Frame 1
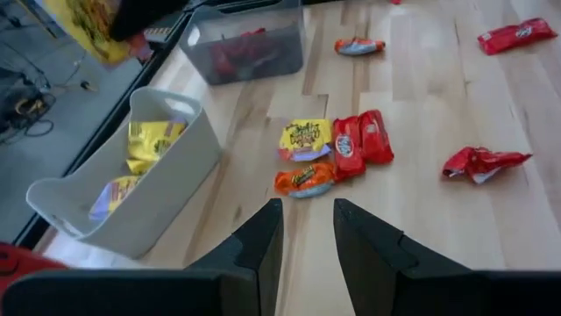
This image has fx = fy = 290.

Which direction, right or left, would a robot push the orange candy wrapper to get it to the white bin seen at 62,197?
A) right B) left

B

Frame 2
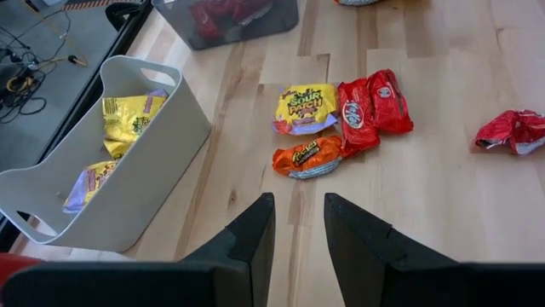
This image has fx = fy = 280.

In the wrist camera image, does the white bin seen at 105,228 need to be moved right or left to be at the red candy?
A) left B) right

B

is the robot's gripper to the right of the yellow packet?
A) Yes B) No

B

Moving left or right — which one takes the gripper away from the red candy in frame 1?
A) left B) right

A

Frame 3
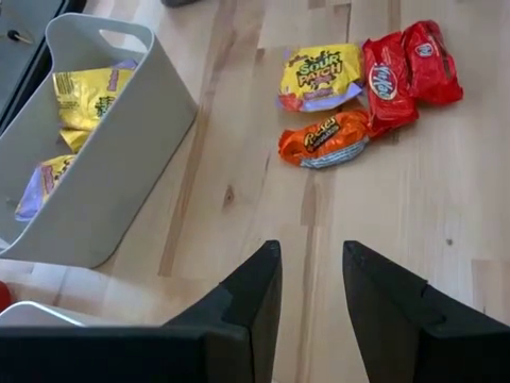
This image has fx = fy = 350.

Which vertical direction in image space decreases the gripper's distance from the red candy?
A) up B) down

A

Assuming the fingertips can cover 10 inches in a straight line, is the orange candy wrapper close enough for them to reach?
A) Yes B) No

A

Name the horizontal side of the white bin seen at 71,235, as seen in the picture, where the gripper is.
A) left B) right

B

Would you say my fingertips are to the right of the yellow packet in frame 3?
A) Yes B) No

B

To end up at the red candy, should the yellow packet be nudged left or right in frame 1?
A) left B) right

B

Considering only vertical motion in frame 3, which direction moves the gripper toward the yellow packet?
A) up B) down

A

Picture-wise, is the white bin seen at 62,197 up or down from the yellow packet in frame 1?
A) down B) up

A

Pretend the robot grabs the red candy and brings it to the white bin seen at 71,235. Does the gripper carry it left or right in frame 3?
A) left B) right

A

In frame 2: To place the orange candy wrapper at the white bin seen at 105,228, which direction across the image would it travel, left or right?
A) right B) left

B

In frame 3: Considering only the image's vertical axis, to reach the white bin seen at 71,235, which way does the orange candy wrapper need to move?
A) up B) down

B

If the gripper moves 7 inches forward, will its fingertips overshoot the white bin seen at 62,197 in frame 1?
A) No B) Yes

A

